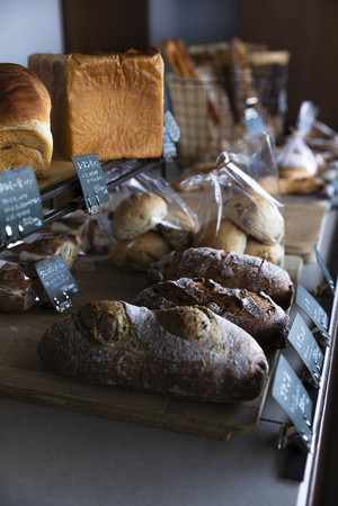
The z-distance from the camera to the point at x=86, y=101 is 0.934 meters.
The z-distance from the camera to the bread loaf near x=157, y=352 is 0.814 meters.
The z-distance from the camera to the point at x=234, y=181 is 1.064 meters.
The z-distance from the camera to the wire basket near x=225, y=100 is 1.586 meters.
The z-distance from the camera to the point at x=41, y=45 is 1.404 meters.
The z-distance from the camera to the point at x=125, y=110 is 0.976 meters.
